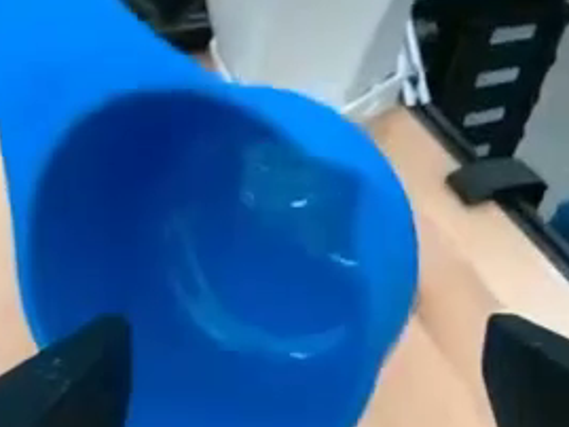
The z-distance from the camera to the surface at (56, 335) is 136mm.
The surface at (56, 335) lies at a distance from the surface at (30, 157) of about 36mm.
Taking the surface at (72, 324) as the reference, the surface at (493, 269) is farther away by 229mm.
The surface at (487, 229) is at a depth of 392mm.
